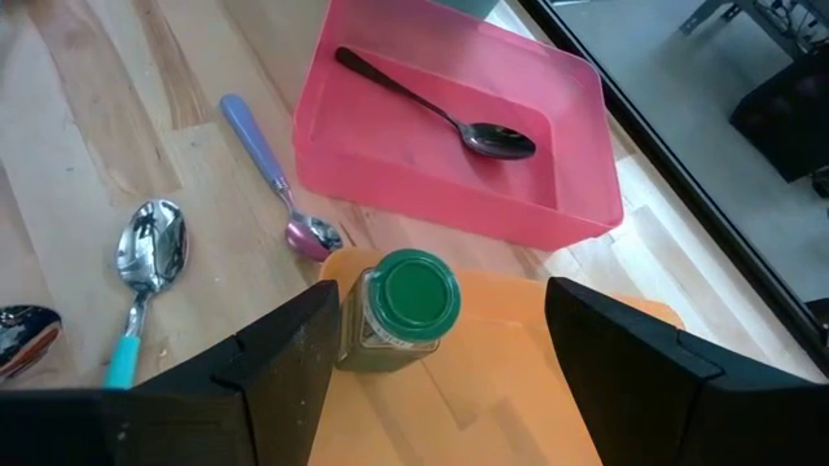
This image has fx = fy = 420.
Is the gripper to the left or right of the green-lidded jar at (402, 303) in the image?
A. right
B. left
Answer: A. right
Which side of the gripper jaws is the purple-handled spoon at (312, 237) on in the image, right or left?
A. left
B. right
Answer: A. left
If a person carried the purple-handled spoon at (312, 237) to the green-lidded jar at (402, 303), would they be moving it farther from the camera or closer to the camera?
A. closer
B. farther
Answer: A. closer
